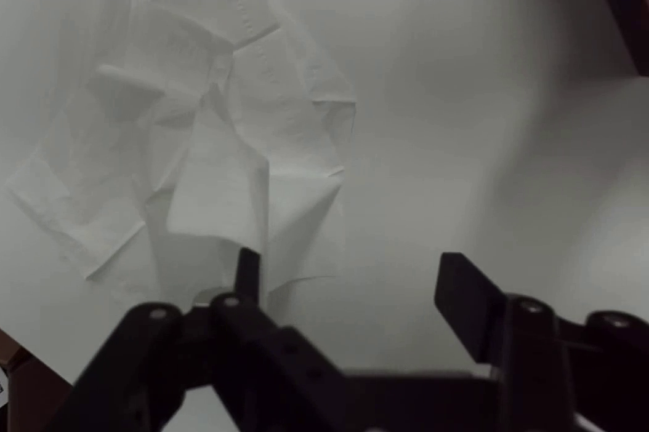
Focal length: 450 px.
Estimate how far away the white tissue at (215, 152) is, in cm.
34.2
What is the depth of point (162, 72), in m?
0.313
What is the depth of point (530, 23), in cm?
28.2
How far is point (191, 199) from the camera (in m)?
0.306
